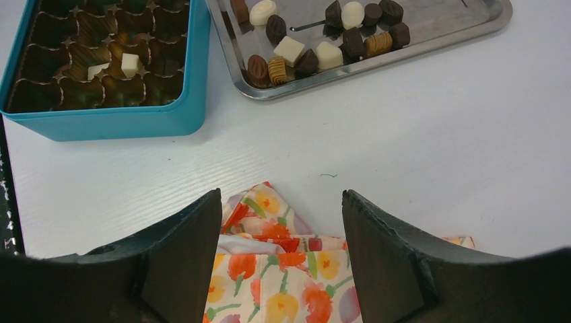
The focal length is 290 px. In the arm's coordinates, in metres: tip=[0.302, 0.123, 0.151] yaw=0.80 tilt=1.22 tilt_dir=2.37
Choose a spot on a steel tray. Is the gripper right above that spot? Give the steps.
Steel tray: pixel (445, 21)
Spot straight below the gripper: (283, 226)
Error right in the image ≈ 0.200 m
Error up in the image ≈ 0.248 m
Image right, in the arm's axes = (cos(yaw), sin(yaw)) = (cos(0.80), sin(0.80)) = (0.697, 0.717)
Image up, in the arm's axes = (-sin(yaw), cos(yaw)) = (-0.717, 0.697)
Move = error right * image right + error up * image up = 0.200 * (0.697, 0.717) + 0.248 * (-0.717, 0.697) = (-0.038, 0.316) m
Goal = tip + move = (0.302, 0.123) + (-0.038, 0.316) = (0.264, 0.439) m
Distance to move = sqrt((-0.038)^2 + 0.316^2) = 0.318 m
Lined up (within 0.02 m)? 0.318 >= 0.02, so no
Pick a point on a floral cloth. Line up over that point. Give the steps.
Floral cloth: pixel (290, 286)
Spot straight below the gripper: (283, 226)
Error right in the image ≈ 0.006 m
Error up in the image ≈ -0.052 m
Image right, in the arm's axes = (cos(yaw), sin(yaw)) = (cos(0.80), sin(0.80)) = (0.697, 0.717)
Image up, in the arm's axes = (-sin(yaw), cos(yaw)) = (-0.717, 0.697)
Move = error right * image right + error up * image up = 0.006 * (0.697, 0.717) + (-0.052) * (-0.717, 0.697) = (0.041, -0.032) m
Goal = tip + move = (0.302, 0.123) + (0.041, -0.032) = (0.343, 0.091) m
Distance to move = sqrt(0.041^2 + (-0.032)^2) = 0.052 m
Lined up to begin with (within 0.02 m)? 0.052 >= 0.02, so no
